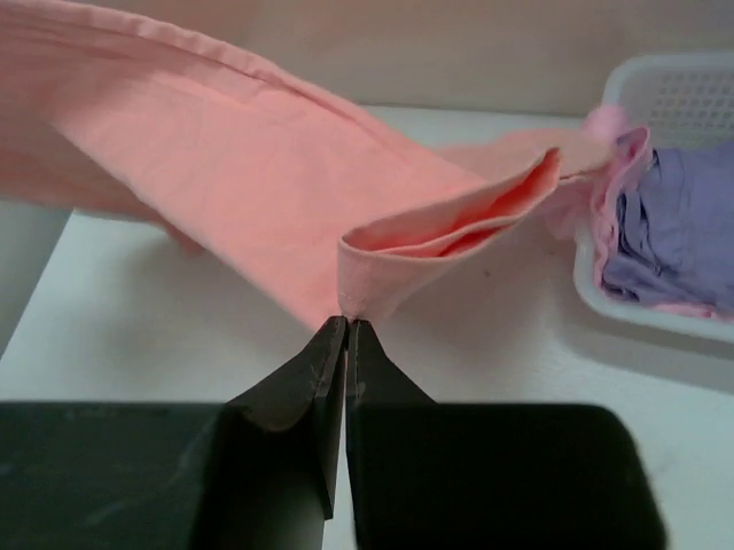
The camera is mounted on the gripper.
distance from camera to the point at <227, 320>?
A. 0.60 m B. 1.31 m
A. 0.60 m

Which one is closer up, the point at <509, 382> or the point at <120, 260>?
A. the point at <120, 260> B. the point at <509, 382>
B. the point at <509, 382>

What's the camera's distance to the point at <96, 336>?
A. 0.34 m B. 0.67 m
B. 0.67 m

